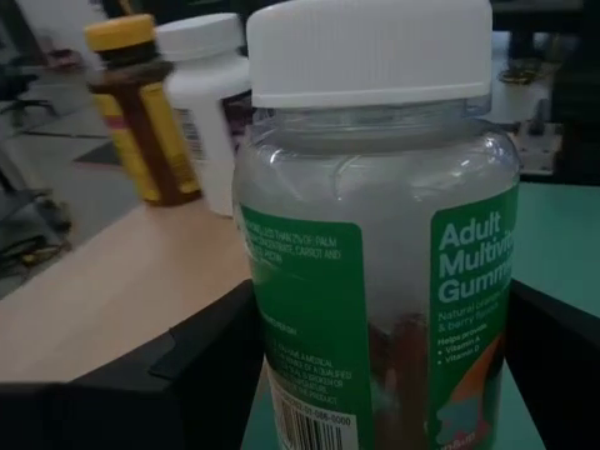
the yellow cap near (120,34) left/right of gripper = Left
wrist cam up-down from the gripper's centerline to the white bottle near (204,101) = Up by 0.04 metres
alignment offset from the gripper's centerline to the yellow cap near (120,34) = Left by 0.16 metres, up by 0.09 metres
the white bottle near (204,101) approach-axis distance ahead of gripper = 0.17 metres
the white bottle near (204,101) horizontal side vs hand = Left
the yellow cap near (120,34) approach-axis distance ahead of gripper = 0.20 metres
